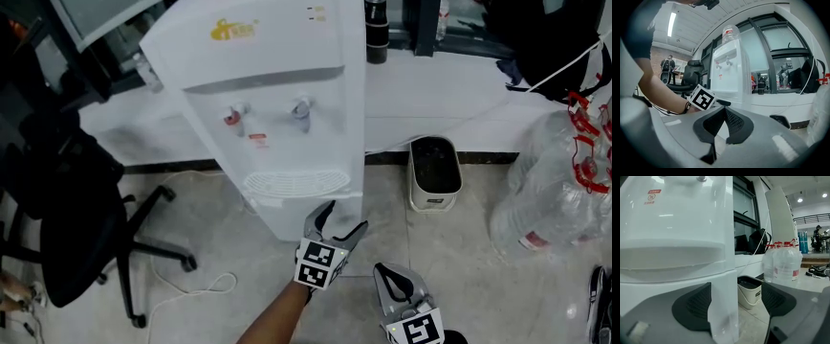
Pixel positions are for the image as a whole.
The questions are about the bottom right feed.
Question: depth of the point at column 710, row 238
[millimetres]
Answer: About 131 mm from the camera.

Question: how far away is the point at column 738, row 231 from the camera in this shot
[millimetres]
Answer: 1117 mm, roughly.

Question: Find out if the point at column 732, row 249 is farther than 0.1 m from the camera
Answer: yep

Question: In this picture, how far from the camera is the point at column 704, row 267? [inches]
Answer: 4.2 in or so.

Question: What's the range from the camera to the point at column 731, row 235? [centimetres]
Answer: Estimated at 13.2 cm.

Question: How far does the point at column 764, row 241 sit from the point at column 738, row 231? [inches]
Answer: roughly 21.6 in

